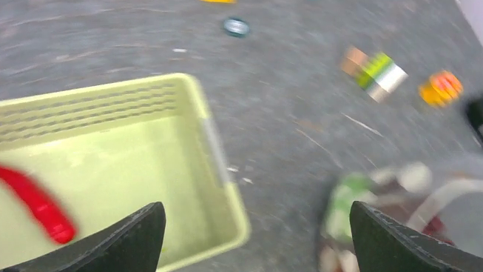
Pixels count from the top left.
Distance, please: fingertips to the long red chili pepper.
29.5 centimetres.
